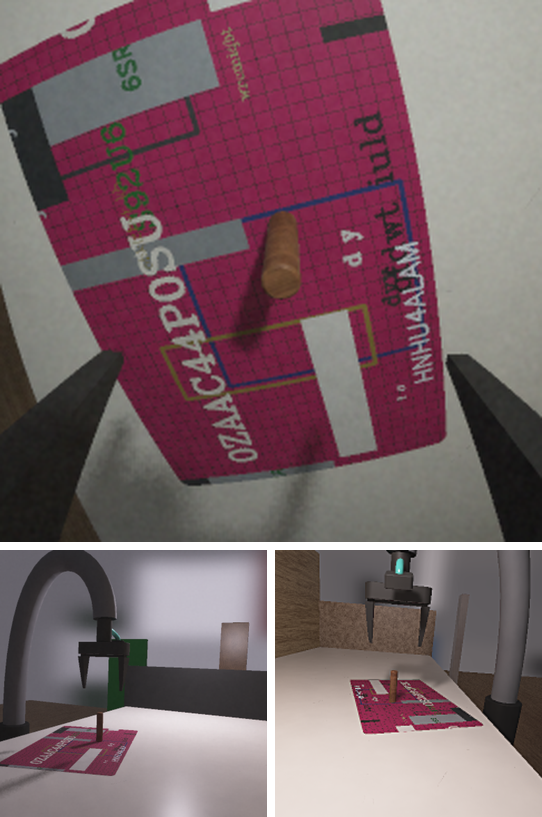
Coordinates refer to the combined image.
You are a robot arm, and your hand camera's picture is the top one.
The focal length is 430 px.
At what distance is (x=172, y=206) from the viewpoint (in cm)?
25.8

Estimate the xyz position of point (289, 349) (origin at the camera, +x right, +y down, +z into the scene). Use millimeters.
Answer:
(13, 55, 301)

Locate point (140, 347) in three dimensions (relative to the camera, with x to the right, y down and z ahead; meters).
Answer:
(-0.096, 0.057, 0.306)

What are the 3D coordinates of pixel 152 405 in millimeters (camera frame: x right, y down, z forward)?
(-96, 110, 331)

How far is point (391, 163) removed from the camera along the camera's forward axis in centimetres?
24.2

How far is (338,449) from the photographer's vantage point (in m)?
0.346

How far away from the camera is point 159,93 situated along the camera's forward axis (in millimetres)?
229

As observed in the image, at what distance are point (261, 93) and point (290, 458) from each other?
11.40 inches

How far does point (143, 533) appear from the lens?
42.7cm

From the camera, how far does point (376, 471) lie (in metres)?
0.360

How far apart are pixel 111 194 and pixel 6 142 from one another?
0.086m

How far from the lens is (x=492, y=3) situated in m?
0.196

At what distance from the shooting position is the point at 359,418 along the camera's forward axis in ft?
1.080

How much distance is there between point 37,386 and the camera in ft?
1.091
